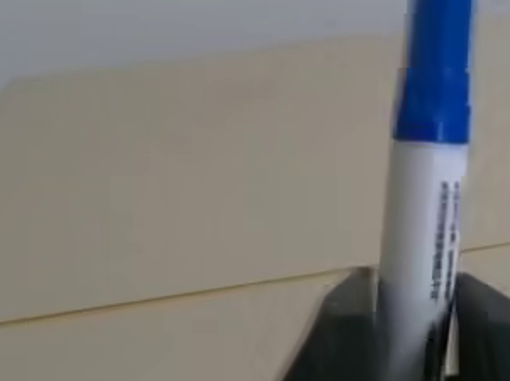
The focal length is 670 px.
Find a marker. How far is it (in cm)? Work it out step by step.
Pixel: (429, 148)
Endpoints: (382, 254), (456, 261)
Span in the image = √((456 − 382)² + (261 − 254)²) = 74 px
True span ≈ 1.3 cm
Depth = focal length × true span ÷ span in the image = 670 × 1.3 ÷ 74 = 11.8 cm
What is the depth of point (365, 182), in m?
0.51
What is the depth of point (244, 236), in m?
0.46
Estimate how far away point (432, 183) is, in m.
0.12
